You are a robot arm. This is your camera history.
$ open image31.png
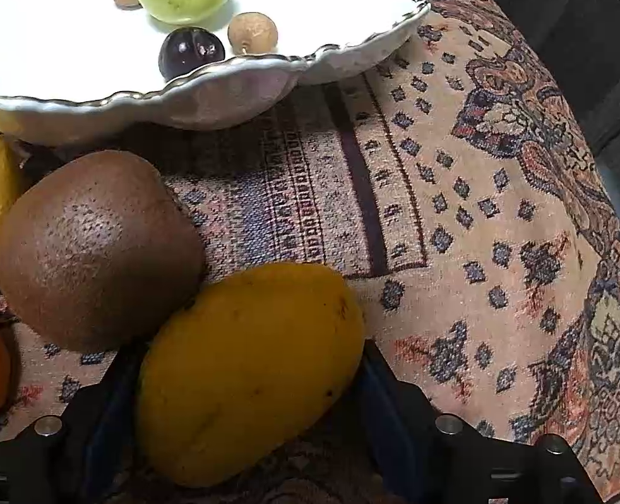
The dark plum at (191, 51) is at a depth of 5.1 inches.
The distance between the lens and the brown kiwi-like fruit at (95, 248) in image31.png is 3.4 inches.
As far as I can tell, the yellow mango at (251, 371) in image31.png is 3.5 inches from the camera.
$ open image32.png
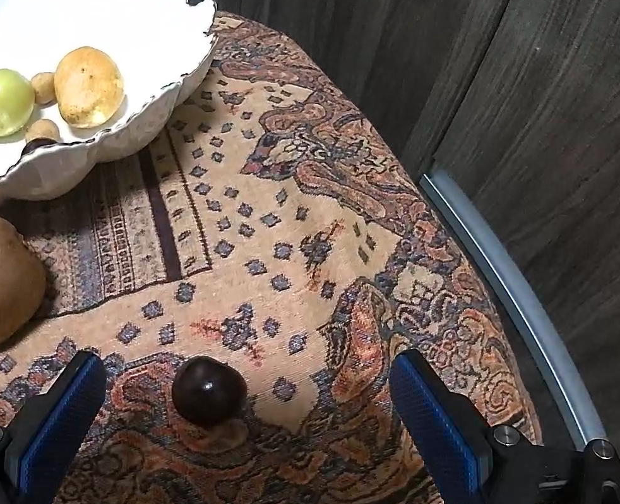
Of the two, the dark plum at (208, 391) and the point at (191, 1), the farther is the point at (191, 1).
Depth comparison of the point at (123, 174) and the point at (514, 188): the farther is the point at (514, 188).
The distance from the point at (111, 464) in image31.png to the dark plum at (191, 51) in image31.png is 5.5 inches.
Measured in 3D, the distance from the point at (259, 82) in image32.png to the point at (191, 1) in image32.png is 12.4 inches.
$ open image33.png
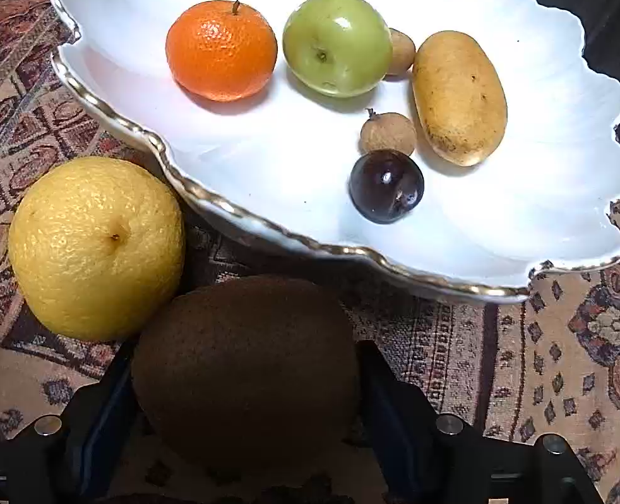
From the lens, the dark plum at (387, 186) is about 5.2 inches away.
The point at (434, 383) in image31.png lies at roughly 5.1 inches from the camera.
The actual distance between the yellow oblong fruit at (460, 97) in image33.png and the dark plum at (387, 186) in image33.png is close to 2.2 inches.
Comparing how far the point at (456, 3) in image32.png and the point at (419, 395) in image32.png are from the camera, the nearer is the point at (419, 395) in image32.png.
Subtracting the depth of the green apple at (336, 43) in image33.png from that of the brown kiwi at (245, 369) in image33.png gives -2.0 inches.
